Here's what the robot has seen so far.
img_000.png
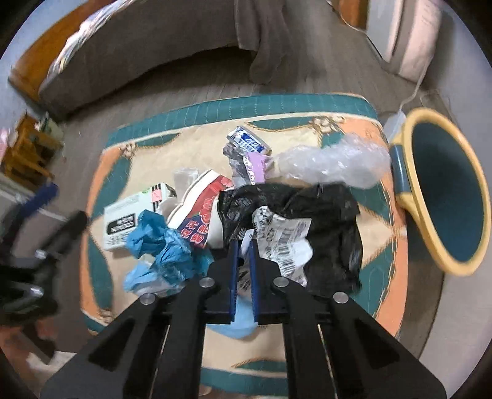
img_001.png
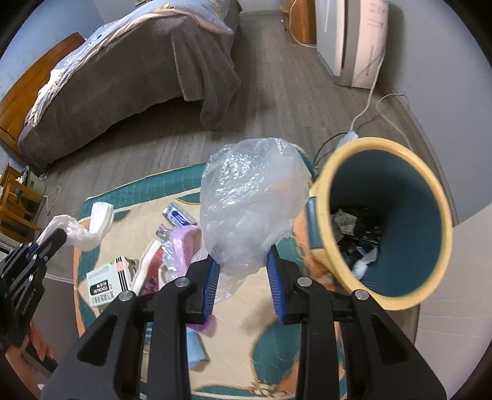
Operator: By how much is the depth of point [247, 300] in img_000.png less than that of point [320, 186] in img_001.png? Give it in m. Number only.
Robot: 0.06
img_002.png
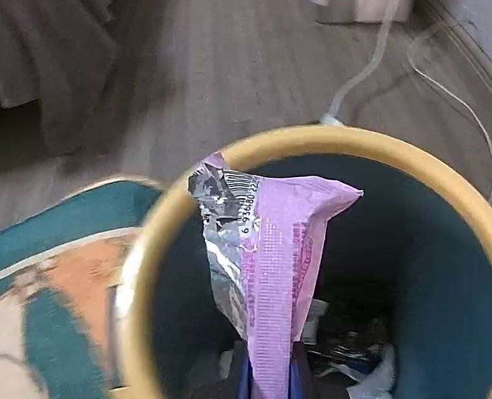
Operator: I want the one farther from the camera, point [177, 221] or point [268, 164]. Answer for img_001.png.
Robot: point [177, 221]
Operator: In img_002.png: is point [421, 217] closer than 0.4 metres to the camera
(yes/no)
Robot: yes
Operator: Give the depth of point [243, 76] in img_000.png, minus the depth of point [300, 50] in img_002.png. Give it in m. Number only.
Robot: -0.16
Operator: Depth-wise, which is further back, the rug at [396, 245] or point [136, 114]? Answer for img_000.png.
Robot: point [136, 114]
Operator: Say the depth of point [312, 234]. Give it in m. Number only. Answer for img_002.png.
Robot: 0.12
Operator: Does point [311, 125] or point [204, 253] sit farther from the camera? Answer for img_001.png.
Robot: point [311, 125]
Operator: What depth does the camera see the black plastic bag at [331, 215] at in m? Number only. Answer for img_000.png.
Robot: 0.14
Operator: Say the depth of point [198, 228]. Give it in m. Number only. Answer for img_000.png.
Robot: 0.18
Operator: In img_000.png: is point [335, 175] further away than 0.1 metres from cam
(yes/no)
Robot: yes
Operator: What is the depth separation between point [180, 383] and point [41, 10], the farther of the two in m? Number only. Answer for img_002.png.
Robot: 0.33
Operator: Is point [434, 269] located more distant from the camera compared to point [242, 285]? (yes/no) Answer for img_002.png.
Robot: yes
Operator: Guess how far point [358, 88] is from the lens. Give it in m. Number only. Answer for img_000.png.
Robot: 0.52
